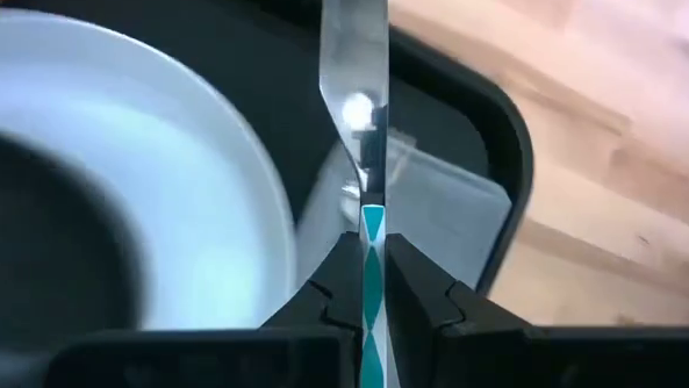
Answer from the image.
| the shiny blade at 356,93 depth estimate | 4.3 inches |
| depth at the surface at 47,238 | 8.6 inches |
| range to the surface at 603,210 | 11.3 inches |
| estimated depth of the surface at 344,228 | 9.6 inches |
| the surface at 56,31 depth | 7.7 inches |
| depth to the surface at 461,127 | 10.2 inches |
